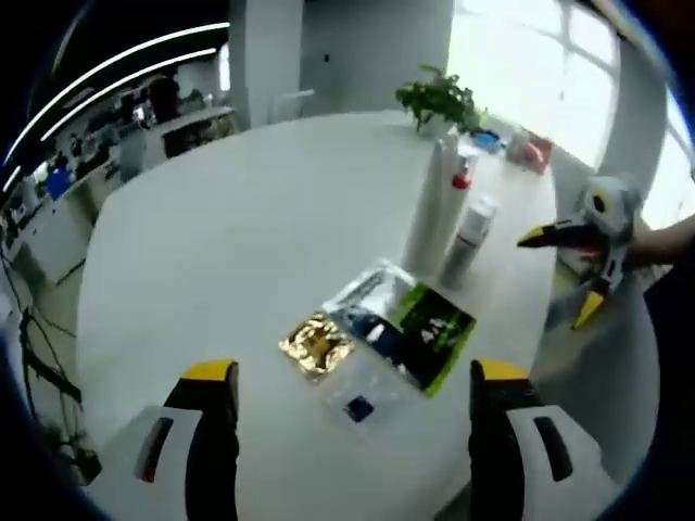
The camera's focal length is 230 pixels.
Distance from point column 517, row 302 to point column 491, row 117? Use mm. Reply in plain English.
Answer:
Between point column 491, row 117 and point column 517, row 302, the distance is 2307 mm.
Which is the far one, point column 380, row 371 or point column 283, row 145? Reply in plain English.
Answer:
Comparing how far point column 380, row 371 and point column 283, row 145 are from the camera, the farther is point column 283, row 145.
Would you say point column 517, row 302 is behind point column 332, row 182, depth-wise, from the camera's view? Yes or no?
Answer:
No.
